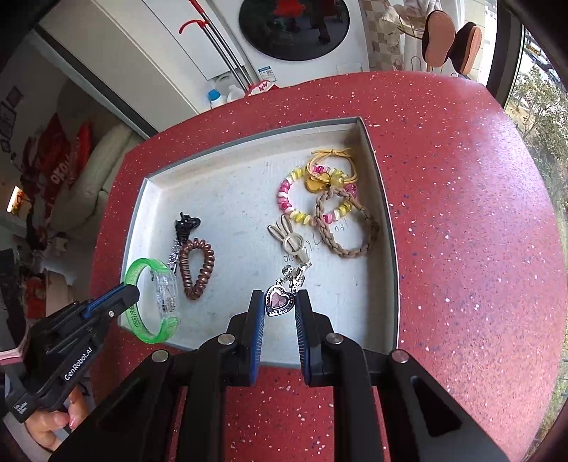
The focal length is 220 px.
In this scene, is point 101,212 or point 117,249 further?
point 101,212

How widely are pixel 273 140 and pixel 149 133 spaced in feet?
3.516

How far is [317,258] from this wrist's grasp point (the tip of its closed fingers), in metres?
0.063

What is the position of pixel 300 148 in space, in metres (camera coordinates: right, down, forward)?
(0.024, -0.101, 0.218)

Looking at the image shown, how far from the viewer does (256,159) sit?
0.777 ft

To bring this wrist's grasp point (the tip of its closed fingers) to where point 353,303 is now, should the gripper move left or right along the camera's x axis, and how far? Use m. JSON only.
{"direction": "right", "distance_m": 0.058}

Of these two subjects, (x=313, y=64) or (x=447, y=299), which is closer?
(x=447, y=299)

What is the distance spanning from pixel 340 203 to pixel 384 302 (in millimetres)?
91

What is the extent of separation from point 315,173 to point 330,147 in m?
0.045

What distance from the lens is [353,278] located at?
16.5 centimetres

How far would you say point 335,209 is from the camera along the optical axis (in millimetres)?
184

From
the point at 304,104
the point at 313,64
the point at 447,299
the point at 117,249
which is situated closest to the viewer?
the point at 447,299

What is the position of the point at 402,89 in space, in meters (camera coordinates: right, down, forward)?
(0.168, -0.207, 0.204)

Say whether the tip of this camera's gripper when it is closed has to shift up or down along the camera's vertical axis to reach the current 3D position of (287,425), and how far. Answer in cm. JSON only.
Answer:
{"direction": "down", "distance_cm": 12.7}

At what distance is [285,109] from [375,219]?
0.634 feet

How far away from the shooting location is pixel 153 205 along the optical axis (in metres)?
0.277

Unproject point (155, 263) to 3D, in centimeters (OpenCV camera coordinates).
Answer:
(-10.0, 1.7, 15.9)

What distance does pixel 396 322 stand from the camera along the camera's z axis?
117 mm

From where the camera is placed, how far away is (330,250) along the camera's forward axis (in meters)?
0.177

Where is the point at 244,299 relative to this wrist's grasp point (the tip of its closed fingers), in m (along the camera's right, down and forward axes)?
(-0.031, 0.015, 0.061)

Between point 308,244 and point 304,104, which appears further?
point 304,104

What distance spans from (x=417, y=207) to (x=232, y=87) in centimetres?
111.5

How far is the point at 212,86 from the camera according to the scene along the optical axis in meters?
0.957

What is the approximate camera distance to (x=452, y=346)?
0.120 m

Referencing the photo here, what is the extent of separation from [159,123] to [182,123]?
75.5 centimetres

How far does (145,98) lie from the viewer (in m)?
0.683

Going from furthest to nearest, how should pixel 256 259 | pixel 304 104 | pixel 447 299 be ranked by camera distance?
pixel 304 104 → pixel 256 259 → pixel 447 299
